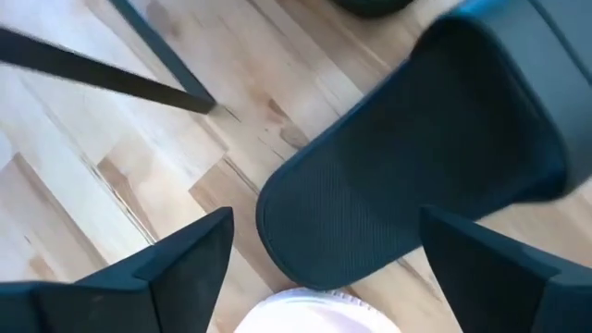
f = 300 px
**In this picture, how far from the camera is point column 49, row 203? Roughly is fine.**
Close to 9 inches.

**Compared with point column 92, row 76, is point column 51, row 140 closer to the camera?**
No

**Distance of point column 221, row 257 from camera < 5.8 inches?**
Yes

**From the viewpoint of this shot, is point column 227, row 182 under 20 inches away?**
Yes

